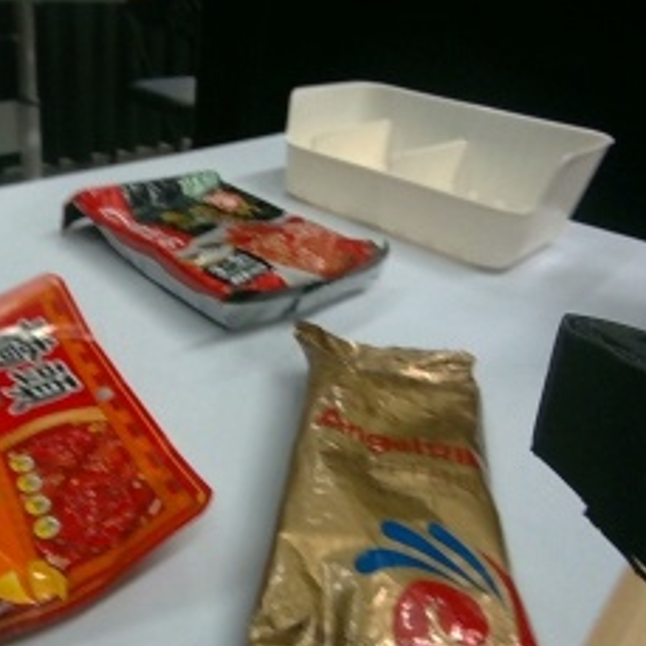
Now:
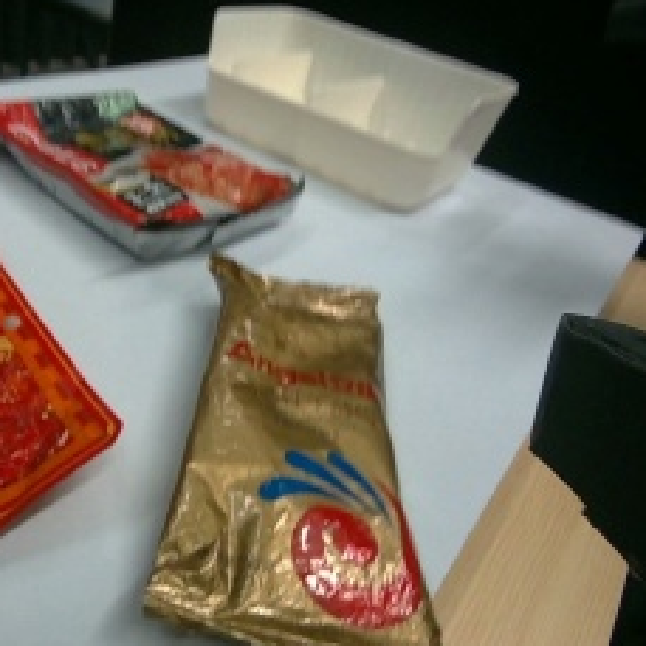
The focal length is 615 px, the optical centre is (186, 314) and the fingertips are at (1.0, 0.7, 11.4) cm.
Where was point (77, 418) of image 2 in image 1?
[168, 487]
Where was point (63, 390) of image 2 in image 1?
[154, 459]
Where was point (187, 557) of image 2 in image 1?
[282, 632]
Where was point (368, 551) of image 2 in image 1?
[478, 632]
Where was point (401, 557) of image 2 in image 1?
[517, 640]
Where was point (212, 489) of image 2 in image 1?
[306, 560]
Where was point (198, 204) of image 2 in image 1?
[283, 273]
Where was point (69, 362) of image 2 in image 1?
[159, 431]
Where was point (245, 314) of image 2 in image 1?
[332, 380]
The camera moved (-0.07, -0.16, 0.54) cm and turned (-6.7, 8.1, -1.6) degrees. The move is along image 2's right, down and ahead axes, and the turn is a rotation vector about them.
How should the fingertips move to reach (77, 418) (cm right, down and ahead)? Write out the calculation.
Match in image 1: (168, 487)
Lens distortion: small
Corrected for the turn = (168, 487) rotated by (6.7, -8.1, 1.6) degrees = (78, 412)
Parallax in y = 412 - 418 = -6 px, too small to triangulate
Depth ≈ 22.3 cm
Right of the camera = (x - centre x) * depth / focal length = (77 - 186) * 22.3 / 615 = -4.0 cm
Down from the camera = (y - centre y) * depth / focal length = (418 - 314) * 22.3 / 615 = 3.8 cm
From the fingertips = (right, down, depth) - fingertips = (-4.0, 3.8, 22.3) - (1.0, 0.7, 11.4) = (-5.0, 3.1, 10.9) cm
Between the fingers? no
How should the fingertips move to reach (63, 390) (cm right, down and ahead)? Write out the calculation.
Match in image 1: (154, 459)
Lens distortion: small
Corrected for the turn = (154, 459) rotated by (6.7, -8.1, 1.6) degrees = (64, 384)
Parallax in y = 384 - 390 = -6 px, too small to triangulate
Depth ≈ 23.5 cm
Right of the camera = (x - centre x) * depth / focal length = (63 - 186) * 23.5 / 615 = -4.7 cm
Down from the camera = (y - centre y) * depth / focal length = (390 - 314) * 23.5 / 615 = 2.9 cm
From the fingertips = (right, down, depth) - fingertips = (-4.7, 2.9, 23.5) - (1.0, 0.7, 11.4) = (-5.7, 2.2, 12.1) cm
Between the fingers? no
